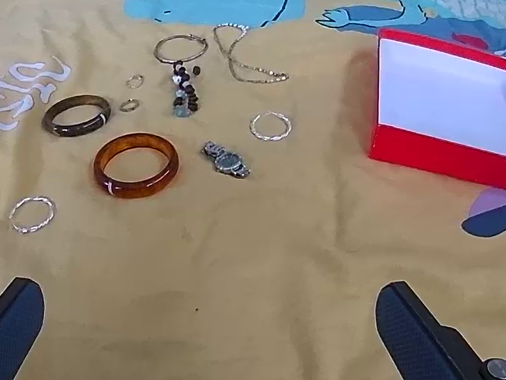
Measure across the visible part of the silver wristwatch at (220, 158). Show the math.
True size ≈ 4.8 cm
Edges: (202, 149), (248, 173)
Size in the image = √((248 − 202)² + (173 − 149)²) = 52 px
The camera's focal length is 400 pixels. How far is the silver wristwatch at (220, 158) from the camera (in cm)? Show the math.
Distance = focal length × true size / size in the image = 400 × 4.8 / 52 = 36.9 cm
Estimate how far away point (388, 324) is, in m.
0.095
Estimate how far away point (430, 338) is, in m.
0.074
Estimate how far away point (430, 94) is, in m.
0.395
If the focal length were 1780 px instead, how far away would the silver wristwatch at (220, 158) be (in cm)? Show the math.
Distance = focal length × true size / size in the image = 1780 × 4.8 / 52 = 164.3 cm
